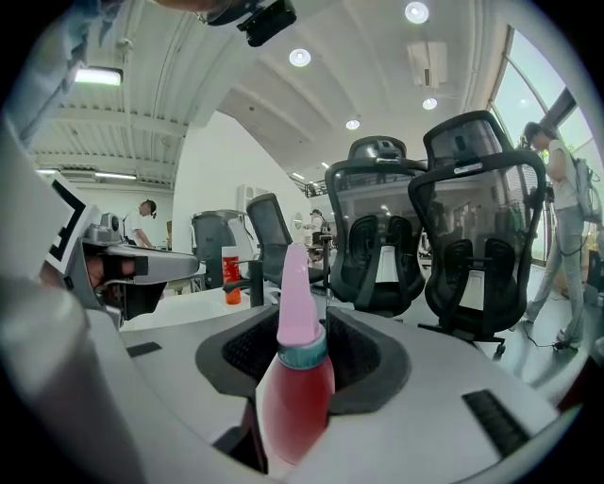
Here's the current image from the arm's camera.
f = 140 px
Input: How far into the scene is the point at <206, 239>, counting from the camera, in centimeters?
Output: 145.0 centimeters
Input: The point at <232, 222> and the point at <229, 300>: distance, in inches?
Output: 39.2 inches
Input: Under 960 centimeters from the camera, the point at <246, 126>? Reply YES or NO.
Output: YES
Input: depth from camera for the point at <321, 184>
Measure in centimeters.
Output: 654.7 centimeters
